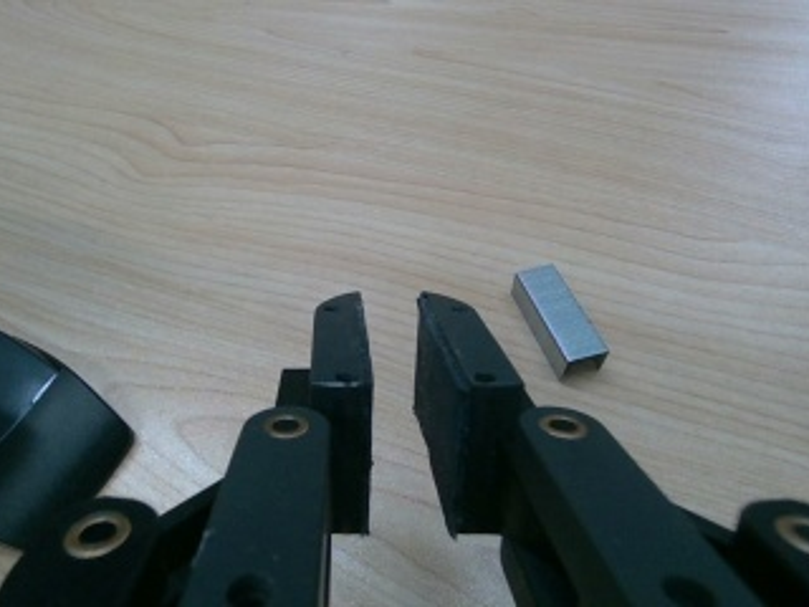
How wide do my fingers need to spread to hold the staple strip at [559, 317]? Tell me briefly.
Answer:
The estimated width of the staple strip at [559, 317] is 1.5 centimeters.
I'd like the distance from the camera to the staple strip at [559, 317]. Tell me briefly.
Answer:
The staple strip at [559, 317] sits 15.9 centimeters from the camera.
